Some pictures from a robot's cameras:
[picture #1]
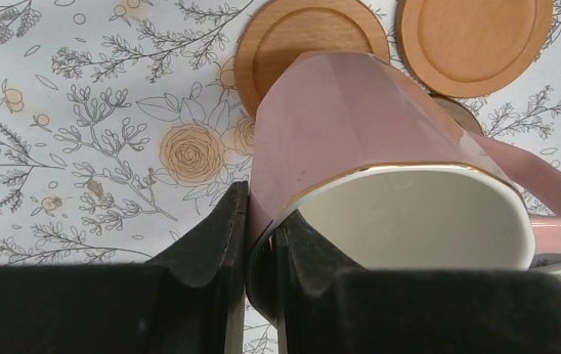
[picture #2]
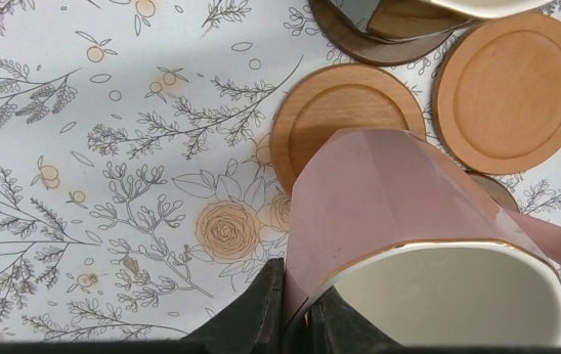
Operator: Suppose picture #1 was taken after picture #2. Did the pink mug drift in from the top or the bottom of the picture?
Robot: the bottom
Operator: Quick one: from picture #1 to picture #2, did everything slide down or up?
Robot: down
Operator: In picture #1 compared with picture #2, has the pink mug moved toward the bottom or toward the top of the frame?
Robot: toward the top
